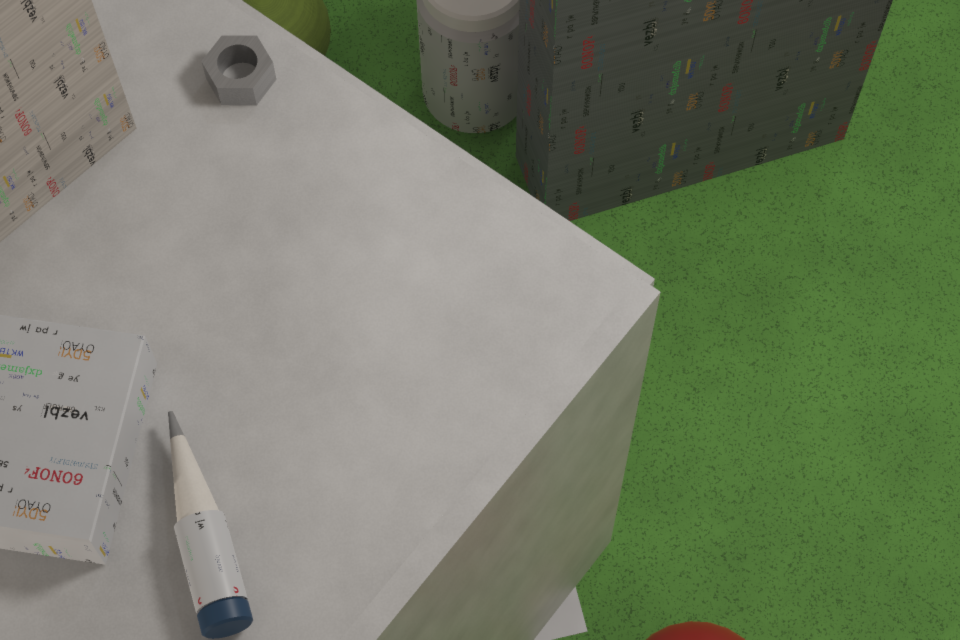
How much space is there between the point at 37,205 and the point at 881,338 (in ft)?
1.75

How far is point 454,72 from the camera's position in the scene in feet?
3.39

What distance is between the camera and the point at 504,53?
1.02 metres

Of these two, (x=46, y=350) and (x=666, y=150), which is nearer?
(x=46, y=350)

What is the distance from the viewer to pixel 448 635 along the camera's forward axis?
2.455ft

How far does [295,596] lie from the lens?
645 millimetres

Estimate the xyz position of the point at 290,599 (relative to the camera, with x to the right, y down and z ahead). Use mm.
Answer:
(-69, 102, 644)

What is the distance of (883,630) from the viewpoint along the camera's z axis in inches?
37.95

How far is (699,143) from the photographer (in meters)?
1.04

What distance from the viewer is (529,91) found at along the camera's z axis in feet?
3.24

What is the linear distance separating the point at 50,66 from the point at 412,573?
0.757 ft

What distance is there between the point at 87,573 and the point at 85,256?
132 millimetres

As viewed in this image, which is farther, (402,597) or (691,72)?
(691,72)

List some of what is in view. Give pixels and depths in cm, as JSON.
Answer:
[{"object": "marker", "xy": [206, 547], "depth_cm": 63.3}]

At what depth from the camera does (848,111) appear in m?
1.06

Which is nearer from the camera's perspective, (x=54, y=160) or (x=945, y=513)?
(x=54, y=160)

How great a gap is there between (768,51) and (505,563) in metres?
0.36

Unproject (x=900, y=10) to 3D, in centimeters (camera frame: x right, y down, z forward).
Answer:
(27.1, -20.0, 113.5)
